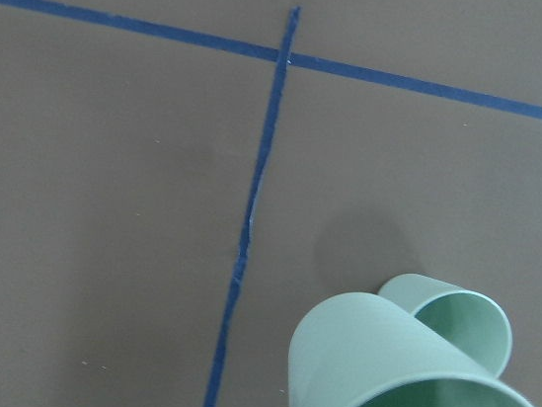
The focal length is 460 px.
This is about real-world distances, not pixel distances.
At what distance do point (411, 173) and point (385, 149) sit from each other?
0.029 meters

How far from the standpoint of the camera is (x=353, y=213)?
0.370 meters

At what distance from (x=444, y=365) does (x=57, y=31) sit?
0.337 meters

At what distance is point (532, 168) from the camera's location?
0.382 meters

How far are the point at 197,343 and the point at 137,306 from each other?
56 millimetres

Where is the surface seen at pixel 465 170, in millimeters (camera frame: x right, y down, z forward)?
(159, -27, 376)

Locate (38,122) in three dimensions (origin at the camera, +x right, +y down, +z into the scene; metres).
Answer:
(-0.175, -0.061, 0.341)

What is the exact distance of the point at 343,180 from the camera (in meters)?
0.367

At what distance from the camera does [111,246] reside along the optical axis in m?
0.354

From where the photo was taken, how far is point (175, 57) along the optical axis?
1.129ft

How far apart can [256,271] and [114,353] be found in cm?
12.9

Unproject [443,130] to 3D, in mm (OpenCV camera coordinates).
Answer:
(139, -59, 371)

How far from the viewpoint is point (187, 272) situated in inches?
14.23

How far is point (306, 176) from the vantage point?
36.4 centimetres

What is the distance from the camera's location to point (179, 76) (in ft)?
1.135

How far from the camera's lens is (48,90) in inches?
13.34

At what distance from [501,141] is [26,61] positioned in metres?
0.377

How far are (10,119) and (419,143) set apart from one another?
31.7cm
